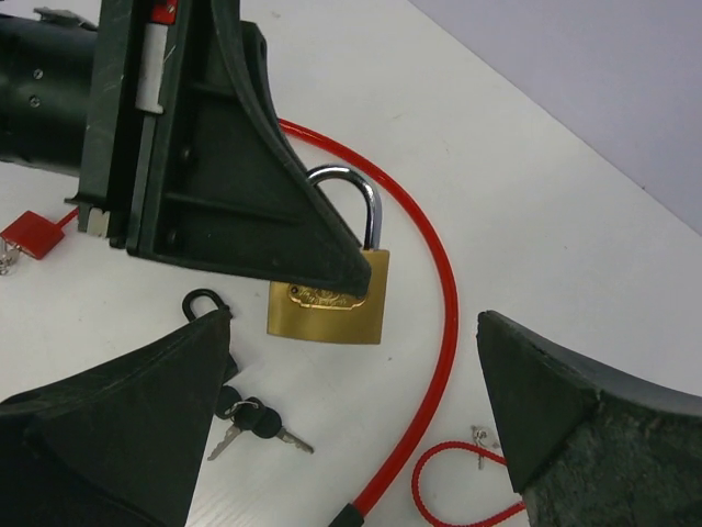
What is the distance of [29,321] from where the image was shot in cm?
33.7

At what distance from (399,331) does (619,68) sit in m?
0.40

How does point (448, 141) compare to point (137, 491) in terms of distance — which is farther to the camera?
point (448, 141)

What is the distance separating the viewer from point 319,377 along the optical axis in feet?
1.16

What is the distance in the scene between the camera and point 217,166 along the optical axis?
151 mm

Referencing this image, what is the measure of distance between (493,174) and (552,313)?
0.579ft

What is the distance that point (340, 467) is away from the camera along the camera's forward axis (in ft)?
1.05

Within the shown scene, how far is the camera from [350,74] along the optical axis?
546 millimetres

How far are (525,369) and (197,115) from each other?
131 mm

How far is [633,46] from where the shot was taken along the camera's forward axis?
0.46m

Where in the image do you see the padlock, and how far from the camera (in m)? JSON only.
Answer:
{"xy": [331, 304], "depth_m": 0.169}

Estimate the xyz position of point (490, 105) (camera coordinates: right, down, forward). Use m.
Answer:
(0.178, -0.213, 0.560)

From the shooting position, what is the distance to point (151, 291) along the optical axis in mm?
365

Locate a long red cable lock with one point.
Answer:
[451,298]

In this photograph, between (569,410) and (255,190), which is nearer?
(569,410)

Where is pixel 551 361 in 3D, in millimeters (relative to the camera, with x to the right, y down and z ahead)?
(44, 21, 96)

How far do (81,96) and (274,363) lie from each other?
0.25m

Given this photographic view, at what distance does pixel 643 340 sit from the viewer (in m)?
0.42

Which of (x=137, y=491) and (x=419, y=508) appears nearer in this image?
(x=137, y=491)
